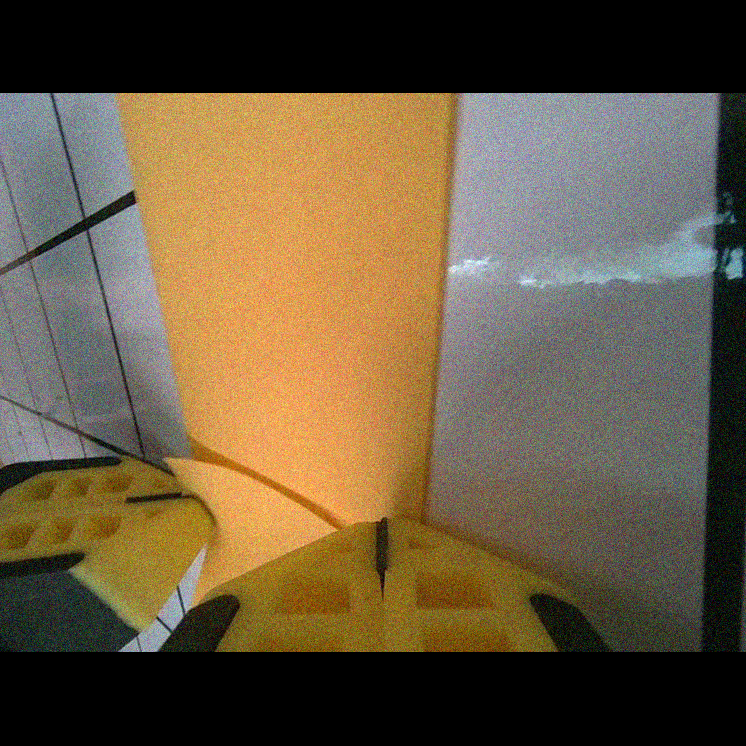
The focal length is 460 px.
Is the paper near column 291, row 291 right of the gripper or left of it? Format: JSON {"estimate": "left"}
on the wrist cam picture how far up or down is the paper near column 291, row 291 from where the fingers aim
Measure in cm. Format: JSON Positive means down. {"down_cm": -4.4}
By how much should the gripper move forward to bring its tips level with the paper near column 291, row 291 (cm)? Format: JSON {"estimate_cm": 3.1}
